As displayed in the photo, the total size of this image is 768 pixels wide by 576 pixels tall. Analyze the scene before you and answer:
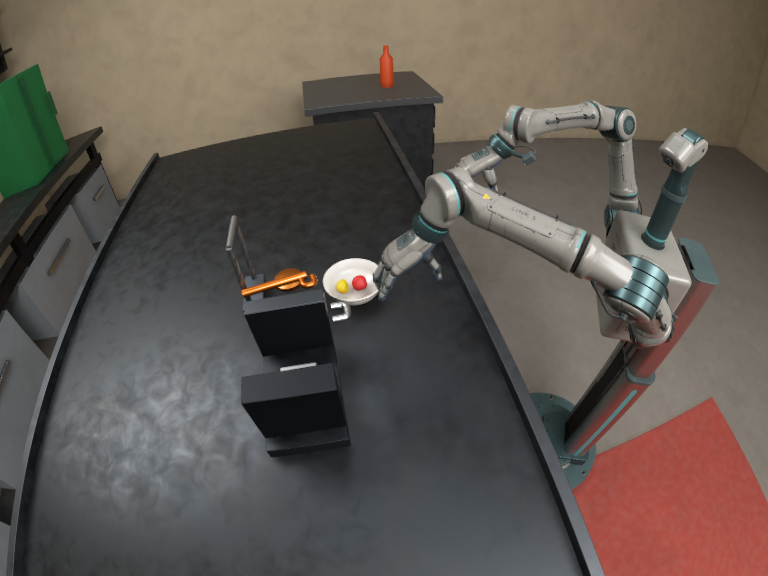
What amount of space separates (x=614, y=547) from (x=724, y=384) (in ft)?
4.376

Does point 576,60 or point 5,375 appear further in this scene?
point 576,60

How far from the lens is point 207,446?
785mm

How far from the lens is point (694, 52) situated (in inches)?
132.41

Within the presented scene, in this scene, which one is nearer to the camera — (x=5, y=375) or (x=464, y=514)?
(x=464, y=514)

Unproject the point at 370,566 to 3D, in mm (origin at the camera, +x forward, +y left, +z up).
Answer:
(608, 26, -526)

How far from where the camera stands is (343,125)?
6.682ft

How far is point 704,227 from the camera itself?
9.421 ft

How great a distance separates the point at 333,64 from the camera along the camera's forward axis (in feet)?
10.298

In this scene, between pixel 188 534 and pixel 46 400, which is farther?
pixel 46 400

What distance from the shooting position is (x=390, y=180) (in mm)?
1568

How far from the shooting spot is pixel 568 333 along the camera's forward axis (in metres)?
2.112

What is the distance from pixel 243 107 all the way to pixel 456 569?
3.744m

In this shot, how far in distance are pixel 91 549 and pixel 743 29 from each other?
781.4 centimetres

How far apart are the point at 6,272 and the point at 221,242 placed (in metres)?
2.091

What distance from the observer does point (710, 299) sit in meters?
2.229

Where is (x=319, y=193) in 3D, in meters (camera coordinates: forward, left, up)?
(1.516, 0.258, 0.378)

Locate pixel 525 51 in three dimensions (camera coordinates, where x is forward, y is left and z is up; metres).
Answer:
(3.309, -1.449, 2.421)

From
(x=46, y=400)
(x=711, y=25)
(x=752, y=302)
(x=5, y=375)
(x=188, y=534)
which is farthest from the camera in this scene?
(x=711, y=25)

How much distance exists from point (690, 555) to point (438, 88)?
13.469 ft

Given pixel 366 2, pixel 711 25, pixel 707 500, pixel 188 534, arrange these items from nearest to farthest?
pixel 188 534 → pixel 707 500 → pixel 366 2 → pixel 711 25

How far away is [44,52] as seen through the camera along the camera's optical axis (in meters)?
2.180

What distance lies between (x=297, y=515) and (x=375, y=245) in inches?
33.44
